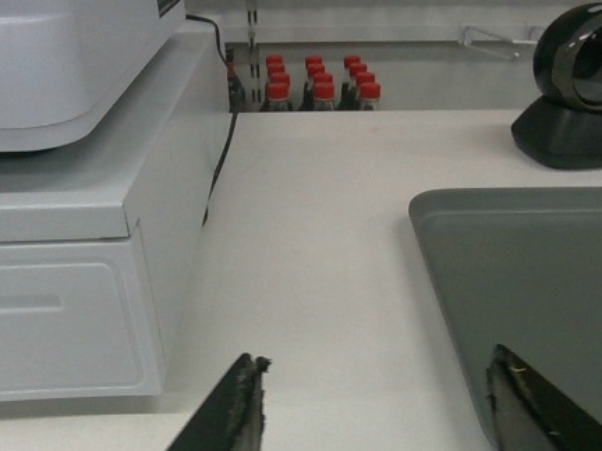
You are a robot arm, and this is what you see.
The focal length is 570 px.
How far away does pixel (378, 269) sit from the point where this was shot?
36.8 centimeters
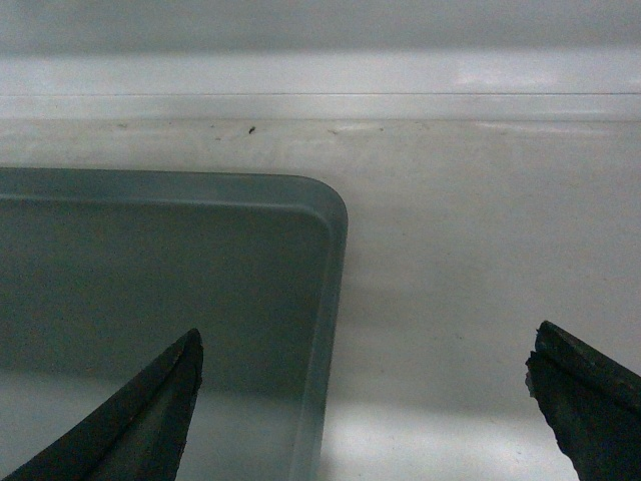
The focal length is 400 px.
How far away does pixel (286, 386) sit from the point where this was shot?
15.4 centimeters
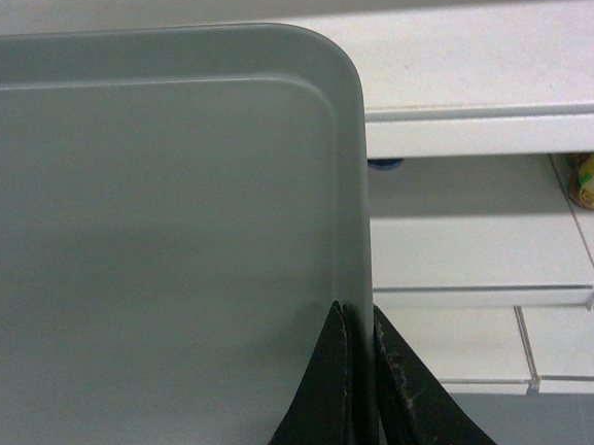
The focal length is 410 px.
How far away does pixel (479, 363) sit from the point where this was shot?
67.0 centimeters
